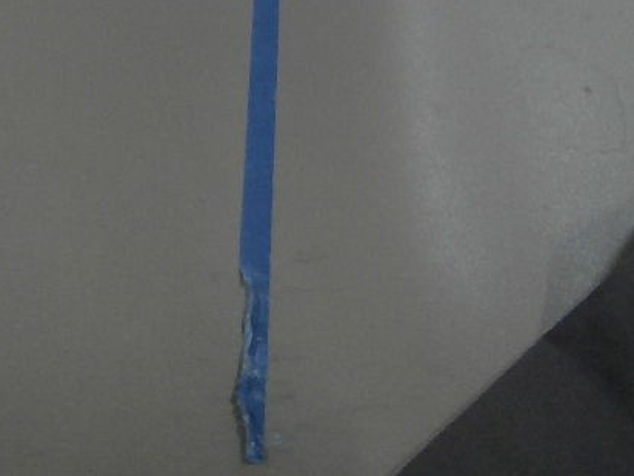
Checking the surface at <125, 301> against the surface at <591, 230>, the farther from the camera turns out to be the surface at <591, 230>.
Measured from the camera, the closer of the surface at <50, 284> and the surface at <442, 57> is the surface at <50, 284>.
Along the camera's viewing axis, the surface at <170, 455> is 0.20m out.
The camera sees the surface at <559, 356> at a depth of 0.22m.
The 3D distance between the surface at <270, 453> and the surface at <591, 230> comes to 0.13m.
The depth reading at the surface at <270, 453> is 0.20m.
